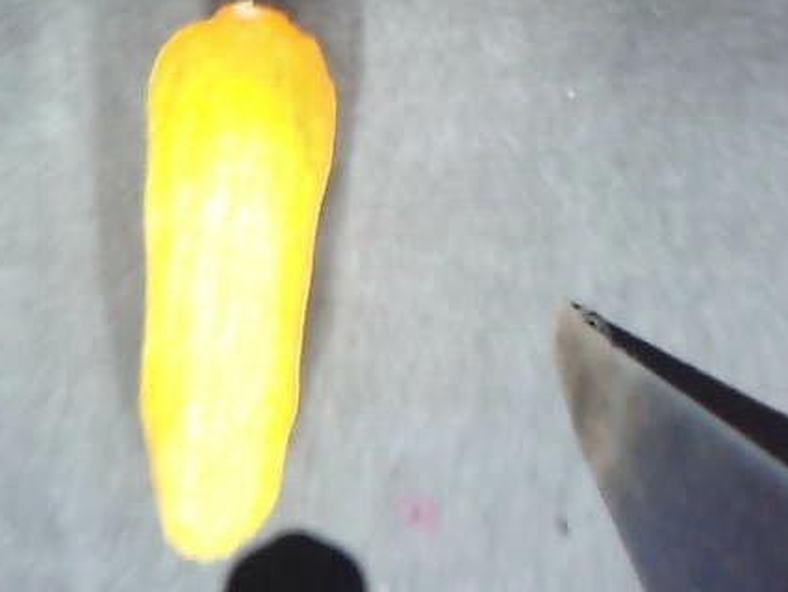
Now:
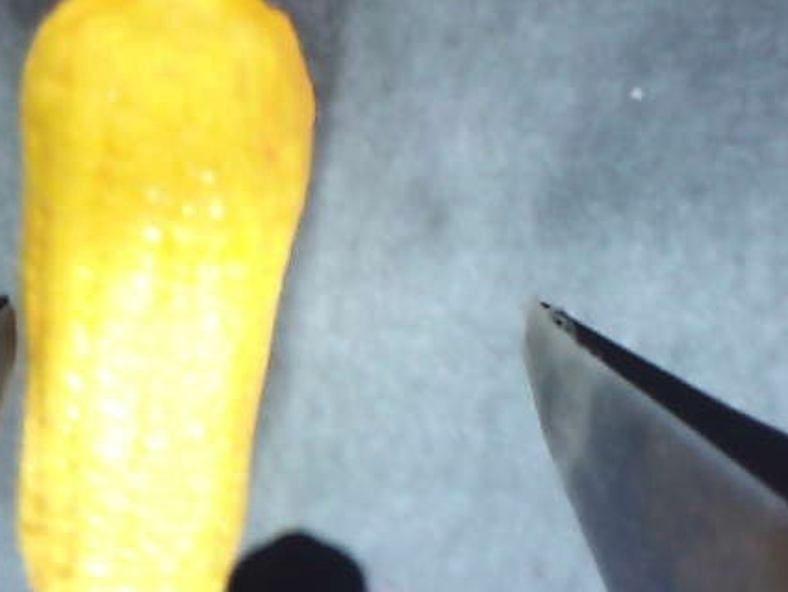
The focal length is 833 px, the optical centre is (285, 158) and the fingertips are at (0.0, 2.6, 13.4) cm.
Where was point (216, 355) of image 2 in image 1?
[269, 255]
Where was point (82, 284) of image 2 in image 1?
[183, 208]
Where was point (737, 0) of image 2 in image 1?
[637, 23]
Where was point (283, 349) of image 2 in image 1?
[327, 290]
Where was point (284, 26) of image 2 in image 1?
[312, 45]
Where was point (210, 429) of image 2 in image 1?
[266, 310]
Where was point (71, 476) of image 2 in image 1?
[177, 343]
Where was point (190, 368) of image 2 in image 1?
[251, 263]
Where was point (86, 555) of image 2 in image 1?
[185, 406]
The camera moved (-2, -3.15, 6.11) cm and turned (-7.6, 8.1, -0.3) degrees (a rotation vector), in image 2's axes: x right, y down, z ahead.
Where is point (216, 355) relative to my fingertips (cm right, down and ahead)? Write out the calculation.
Match in image 1: (269, 255)
Lens distortion: small
Without the rotation = (269, 255) rotated by (7.6, -8.1, 0.3) degrees = (150, 144)
Disparity in y = 144 − 355 = -211 px
Pixels from centre = 144 − 158 = -14 px
Depth = (focal length × move down − pixels from centre × move ahead) / disparity = (833 × (-3.15) − (-14) × 6.11) / (-211) = (-2623.95 − (-85.54)) / (-211) = -2538.41 / (-211) = 12.0 cm
Right of the camera = (x − centre x) × depth / focal length = (216 − 285) × 12.0 / 833 = -1.0 cm
Down from the camera = (y − centre y) × depth / focal length = (355 − 158) × 12.0 / 833 = 2.8 cm
From the fingertips = (right, down, depth) − fingertips = (-1.0, 2.8, 12.0) − (0.0, 2.6, 13.4) = (-1.0, 0.2, -1.4) cm
Would the fingertips close on that exact spot? yes
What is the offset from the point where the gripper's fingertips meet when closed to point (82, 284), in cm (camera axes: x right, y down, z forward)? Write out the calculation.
Match in image 1: (183, 208)
Lens distortion: small
Without the rotation = (183, 208) rotated by (7.6, -8.1, 0.3) degrees = (60, 96)
Disparity in y = 96 − 284 = -188 px
Pixels from centre = 96 − 158 = -62 px
Depth = (focal length × move down − pixels from centre × move ahead) / disparity = (833 × (-3.15) − (-62) × 6.11) / (-188) = (-2623.95 − (-378.82)) / (-188) = -2245.13 / (-188) = 11.9 cm
Right of the camera = (x − centre x) × depth / focal length = (82 − 285) × 11.9 / 833 = -2.9 cm
Down from the camera = (y − centre y) × depth / focal length = (284 − 158) × 11.9 / 833 = 1.8 cm
From the fingertips = (right, down, depth) − fingertips = (-2.9, 1.8, 11.9) − (0.0, 2.6, 13.4) = (-2.9, -0.8, -1.5) cm
Would the fingertips close on that exact spot? maybe
